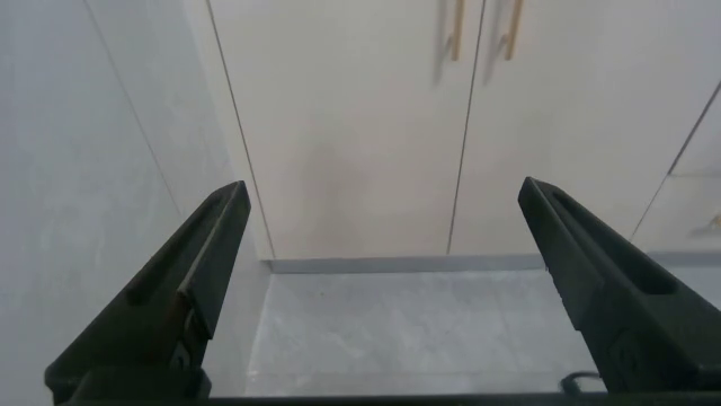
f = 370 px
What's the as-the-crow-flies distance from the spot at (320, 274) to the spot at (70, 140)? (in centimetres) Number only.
65.2

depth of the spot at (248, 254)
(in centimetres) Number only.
78.5

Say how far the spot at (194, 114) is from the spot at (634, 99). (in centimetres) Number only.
72.4

